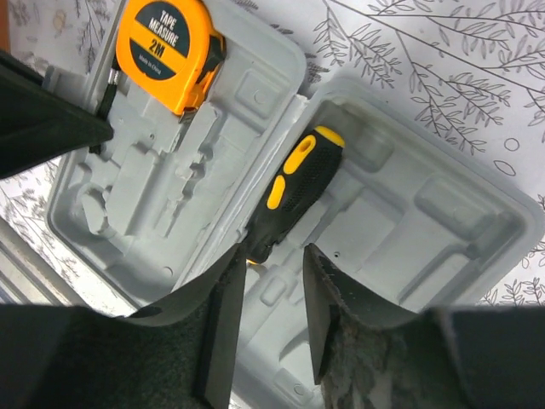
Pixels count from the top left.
Would a sideways shift to the camera's left take the gripper away from or toward the tape measure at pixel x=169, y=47?
Toward.
If this image were displayed mirrored, would the tape measure show up on the right or left half?
Right.
